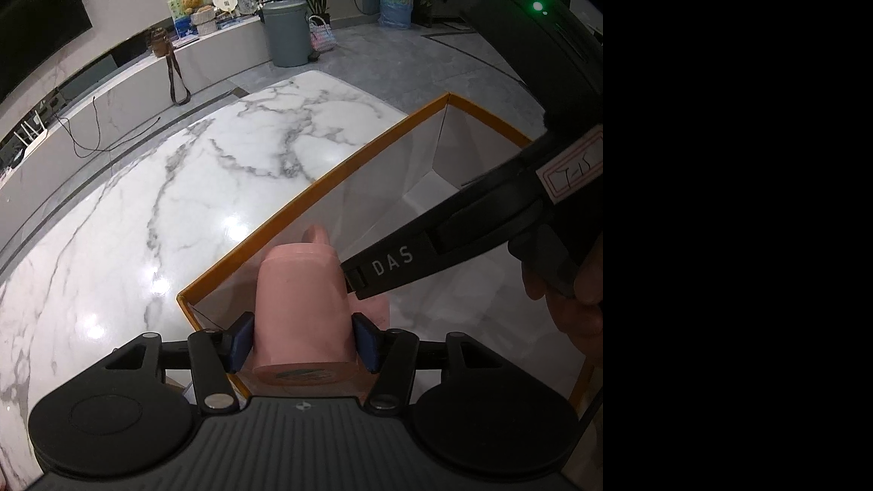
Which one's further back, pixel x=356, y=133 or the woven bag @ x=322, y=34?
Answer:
The woven bag @ x=322, y=34.
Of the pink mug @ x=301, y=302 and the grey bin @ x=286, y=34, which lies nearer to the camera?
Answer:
The pink mug.
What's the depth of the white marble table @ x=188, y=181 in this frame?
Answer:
36.4 cm.
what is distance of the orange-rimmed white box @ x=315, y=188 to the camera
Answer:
17.3 cm.
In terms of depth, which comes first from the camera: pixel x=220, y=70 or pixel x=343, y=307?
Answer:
Pixel x=343, y=307.
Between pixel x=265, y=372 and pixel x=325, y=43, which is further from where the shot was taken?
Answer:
Pixel x=325, y=43.
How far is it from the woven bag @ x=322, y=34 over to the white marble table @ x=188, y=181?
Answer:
161.9 cm.
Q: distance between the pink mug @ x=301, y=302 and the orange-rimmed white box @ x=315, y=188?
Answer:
7.8 cm.
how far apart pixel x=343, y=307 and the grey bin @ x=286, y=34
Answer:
162.8 cm.
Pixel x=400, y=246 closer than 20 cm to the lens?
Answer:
Yes.
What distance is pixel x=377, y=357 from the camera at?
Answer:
9.8 cm.
